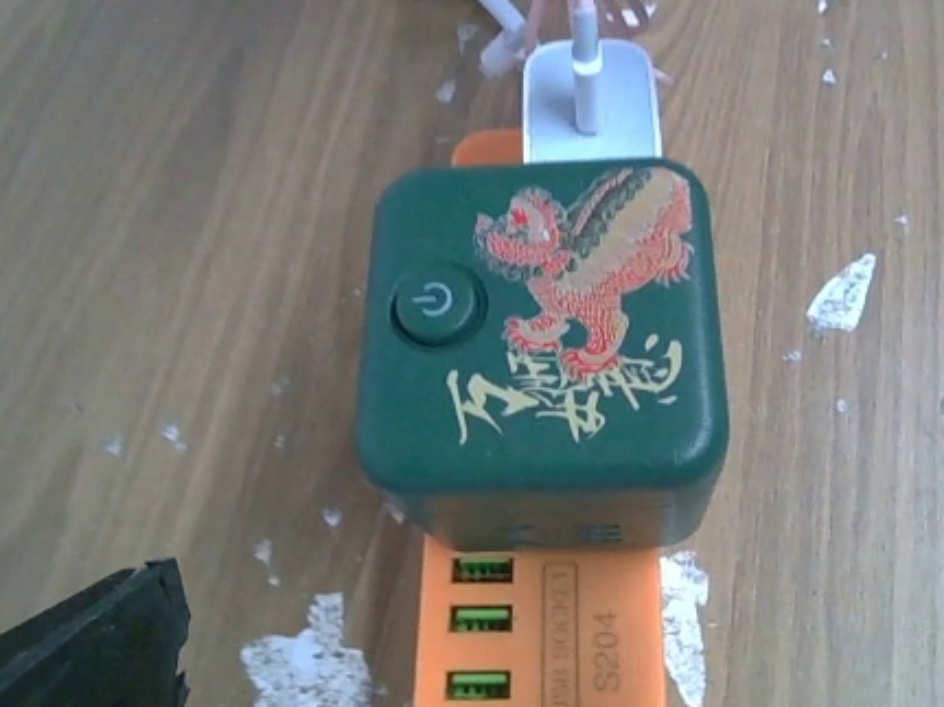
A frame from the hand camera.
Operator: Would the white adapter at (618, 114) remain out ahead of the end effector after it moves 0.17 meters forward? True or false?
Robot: False.
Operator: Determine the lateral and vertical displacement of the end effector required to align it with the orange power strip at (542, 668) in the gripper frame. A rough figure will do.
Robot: Shift 1 centimeter to the left and 6 centimeters down.
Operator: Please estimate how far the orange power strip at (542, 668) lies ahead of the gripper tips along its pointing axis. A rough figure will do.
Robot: Close to 5 centimeters.
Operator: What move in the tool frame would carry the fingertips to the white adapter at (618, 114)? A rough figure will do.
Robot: Measured from the fingertips in the gripper frame, the white adapter at (618, 114) lies 1 centimeter right, 3 centimeters up and 10 centimeters forward.
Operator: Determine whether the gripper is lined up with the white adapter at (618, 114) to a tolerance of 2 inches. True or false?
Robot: True.
